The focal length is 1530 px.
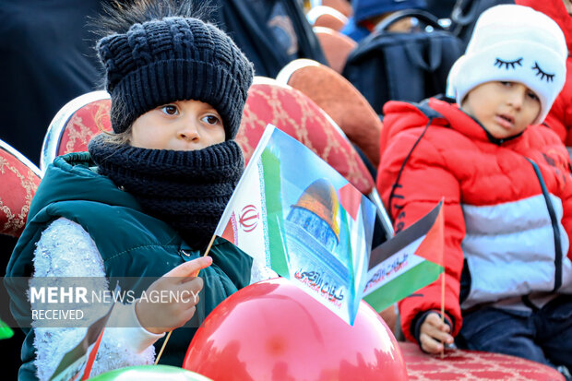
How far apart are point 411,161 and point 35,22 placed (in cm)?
156

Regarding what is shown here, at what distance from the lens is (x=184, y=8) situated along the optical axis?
3.95 meters

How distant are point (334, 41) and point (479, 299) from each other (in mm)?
5069

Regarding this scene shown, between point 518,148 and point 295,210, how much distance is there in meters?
2.81

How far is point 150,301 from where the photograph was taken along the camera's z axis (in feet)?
8.99

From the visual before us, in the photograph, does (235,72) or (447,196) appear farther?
(447,196)

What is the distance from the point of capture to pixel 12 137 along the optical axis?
558 centimetres

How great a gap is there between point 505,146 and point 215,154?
2091 mm

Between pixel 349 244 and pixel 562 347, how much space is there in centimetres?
258

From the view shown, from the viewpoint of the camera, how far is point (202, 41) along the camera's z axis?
3.56 m

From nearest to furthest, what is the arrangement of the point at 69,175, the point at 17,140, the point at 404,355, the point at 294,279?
the point at 294,279, the point at 69,175, the point at 404,355, the point at 17,140

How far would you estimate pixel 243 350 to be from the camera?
8.52 feet

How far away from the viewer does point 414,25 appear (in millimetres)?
10156

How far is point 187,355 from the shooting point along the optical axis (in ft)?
9.22

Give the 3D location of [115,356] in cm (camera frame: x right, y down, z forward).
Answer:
(-31, 30, 280)

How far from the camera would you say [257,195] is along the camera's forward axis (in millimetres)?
2687

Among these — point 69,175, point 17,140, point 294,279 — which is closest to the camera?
point 294,279

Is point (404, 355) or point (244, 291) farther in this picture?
point (404, 355)

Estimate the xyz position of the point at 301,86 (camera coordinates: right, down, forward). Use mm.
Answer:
(61, -416, 6125)

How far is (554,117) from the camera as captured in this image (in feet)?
20.4

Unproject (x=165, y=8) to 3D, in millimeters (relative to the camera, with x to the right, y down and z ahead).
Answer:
(-306, -462, 3900)

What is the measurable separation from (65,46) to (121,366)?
10.5 ft

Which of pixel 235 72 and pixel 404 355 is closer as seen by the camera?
pixel 235 72
